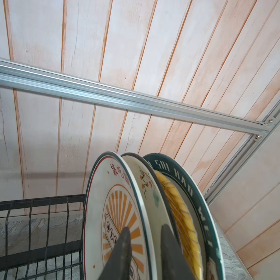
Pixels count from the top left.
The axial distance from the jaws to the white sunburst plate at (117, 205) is 3 inches.
